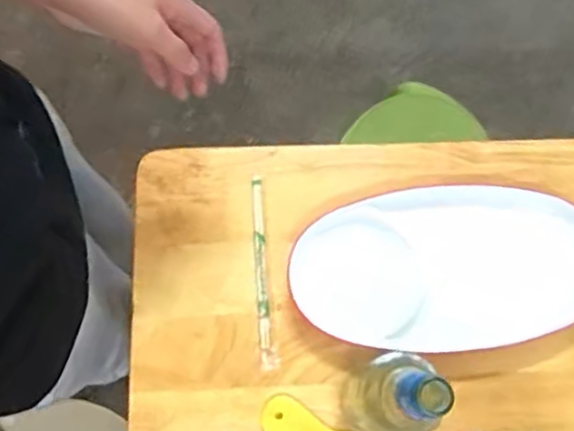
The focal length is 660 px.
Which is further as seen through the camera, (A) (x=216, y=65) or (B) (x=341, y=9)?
(B) (x=341, y=9)

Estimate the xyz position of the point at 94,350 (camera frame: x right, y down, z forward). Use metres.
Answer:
(-0.207, 0.146, 0.732)

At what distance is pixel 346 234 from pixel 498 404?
0.808ft

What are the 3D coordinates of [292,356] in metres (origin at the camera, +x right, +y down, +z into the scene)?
(0.007, 0.152, 0.719)

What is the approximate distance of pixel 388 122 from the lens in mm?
1192

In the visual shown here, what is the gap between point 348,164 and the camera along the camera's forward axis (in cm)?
77.1

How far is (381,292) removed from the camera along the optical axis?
0.713 m

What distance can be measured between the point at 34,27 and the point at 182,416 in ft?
4.238

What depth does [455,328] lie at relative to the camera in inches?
27.27

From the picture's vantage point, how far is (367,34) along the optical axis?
1.745 meters

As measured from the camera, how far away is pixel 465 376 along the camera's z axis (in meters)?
0.715

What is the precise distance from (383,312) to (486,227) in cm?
15.0

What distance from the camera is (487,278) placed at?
0.709 meters

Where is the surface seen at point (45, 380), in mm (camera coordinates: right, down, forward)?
(-215, 147, 608)

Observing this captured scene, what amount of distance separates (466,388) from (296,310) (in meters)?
0.203

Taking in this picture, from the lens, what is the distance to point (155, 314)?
72.6 cm

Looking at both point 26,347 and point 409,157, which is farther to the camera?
point 409,157

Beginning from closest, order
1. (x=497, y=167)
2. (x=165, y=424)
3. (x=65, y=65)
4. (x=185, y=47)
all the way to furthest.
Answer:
(x=185, y=47)
(x=165, y=424)
(x=497, y=167)
(x=65, y=65)

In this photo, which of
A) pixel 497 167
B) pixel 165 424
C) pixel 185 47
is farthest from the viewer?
pixel 497 167

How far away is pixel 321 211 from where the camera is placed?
0.754 metres

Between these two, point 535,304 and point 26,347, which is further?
point 535,304

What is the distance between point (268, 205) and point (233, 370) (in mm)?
186

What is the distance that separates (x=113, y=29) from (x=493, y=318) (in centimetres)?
46.7
